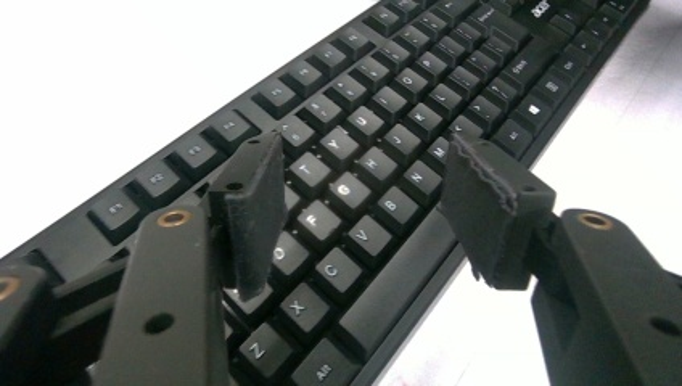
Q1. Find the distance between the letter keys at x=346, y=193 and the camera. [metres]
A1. 0.148

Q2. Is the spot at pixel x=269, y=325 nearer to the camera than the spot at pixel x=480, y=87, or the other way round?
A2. spot at pixel x=269, y=325

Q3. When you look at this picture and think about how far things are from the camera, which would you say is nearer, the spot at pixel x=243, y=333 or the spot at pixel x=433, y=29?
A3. spot at pixel x=243, y=333

